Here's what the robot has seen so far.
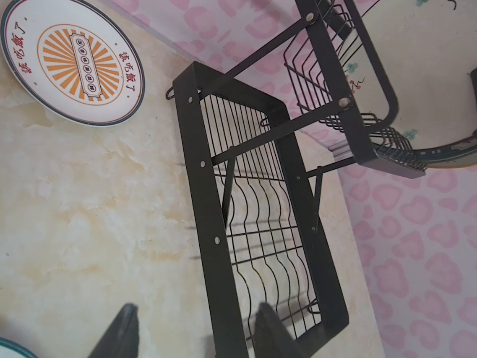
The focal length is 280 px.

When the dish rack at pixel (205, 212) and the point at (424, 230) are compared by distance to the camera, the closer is the dish rack at pixel (205, 212).
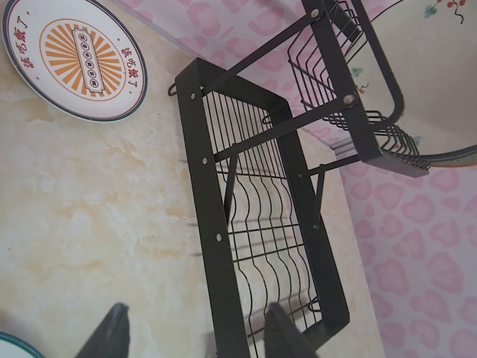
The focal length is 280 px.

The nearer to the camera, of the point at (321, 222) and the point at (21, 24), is the point at (21, 24).
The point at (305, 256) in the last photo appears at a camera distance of 24 inches.
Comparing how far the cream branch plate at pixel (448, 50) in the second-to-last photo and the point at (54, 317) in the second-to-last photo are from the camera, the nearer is the point at (54, 317) in the second-to-last photo.
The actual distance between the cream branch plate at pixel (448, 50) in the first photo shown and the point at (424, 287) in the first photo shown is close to 25 inches.
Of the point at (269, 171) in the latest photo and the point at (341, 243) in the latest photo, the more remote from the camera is the point at (341, 243) in the latest photo.
